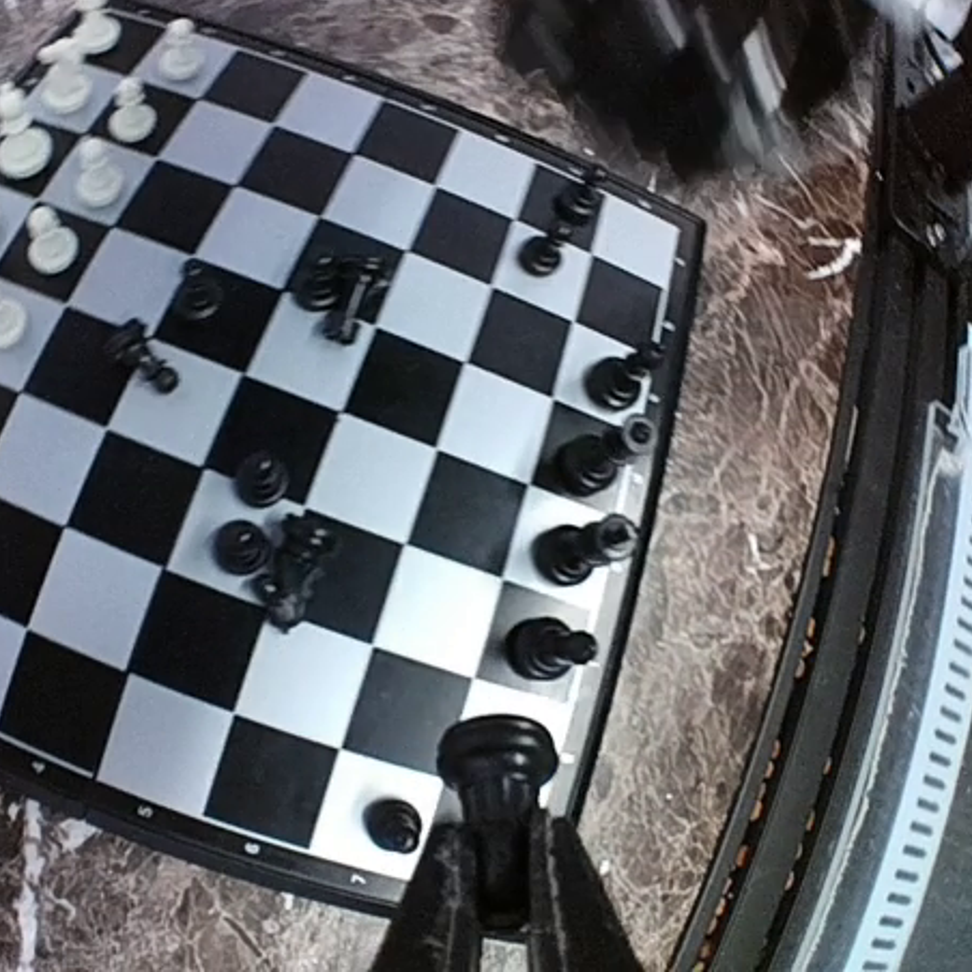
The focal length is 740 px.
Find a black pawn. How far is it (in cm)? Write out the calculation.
Position in the image: (545, 648)
Edges: (551, 618), (551, 678)
Apparent size = 678 − 618 = 60 px
Real size ≈ 1.8 cm
Distance from the camera = focal length × real size ÷ apparent size = 740 × 1.8 ÷ 60 = 22.2 cm
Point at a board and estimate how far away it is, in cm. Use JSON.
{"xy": [78, 654], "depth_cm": 18.0}
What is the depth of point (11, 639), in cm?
17.5
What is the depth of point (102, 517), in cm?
19.2
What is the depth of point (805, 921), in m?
0.236
